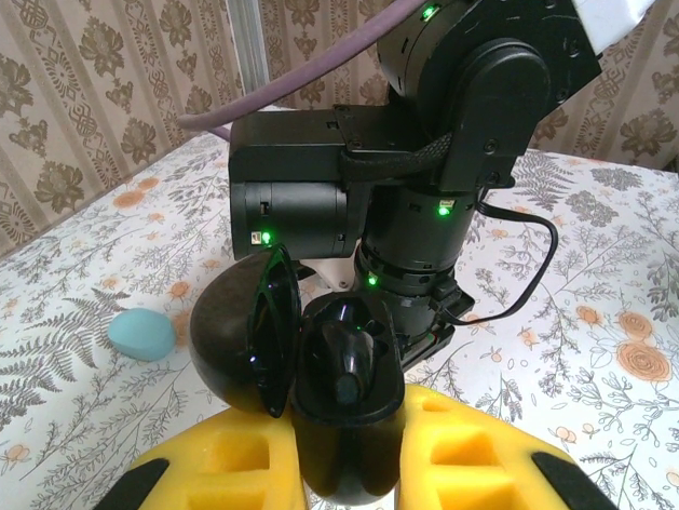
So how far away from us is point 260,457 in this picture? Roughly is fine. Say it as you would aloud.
Seven centimetres.
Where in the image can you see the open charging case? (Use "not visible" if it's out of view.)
316,416
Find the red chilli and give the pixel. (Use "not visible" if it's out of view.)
not visible
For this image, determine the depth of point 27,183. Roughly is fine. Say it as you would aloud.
Fifty-three centimetres.
